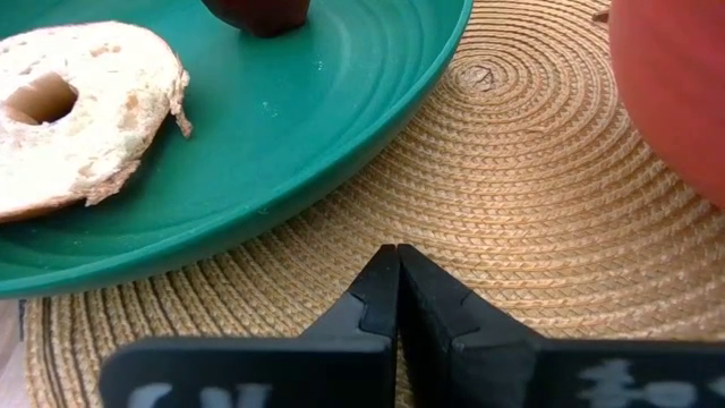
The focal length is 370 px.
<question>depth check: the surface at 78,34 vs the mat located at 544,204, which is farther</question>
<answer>The surface at 78,34 lies farther out.</answer>
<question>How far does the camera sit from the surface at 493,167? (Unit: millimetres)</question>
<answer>119 mm from the camera.</answer>
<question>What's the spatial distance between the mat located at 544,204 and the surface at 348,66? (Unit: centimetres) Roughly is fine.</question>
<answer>approx 9 cm</answer>
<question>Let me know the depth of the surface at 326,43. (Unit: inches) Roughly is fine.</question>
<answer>6 in or so.</answer>
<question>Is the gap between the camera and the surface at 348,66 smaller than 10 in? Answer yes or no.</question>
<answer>yes</answer>
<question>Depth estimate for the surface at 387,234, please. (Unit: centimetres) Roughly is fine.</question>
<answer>Depth: 11 cm.</answer>
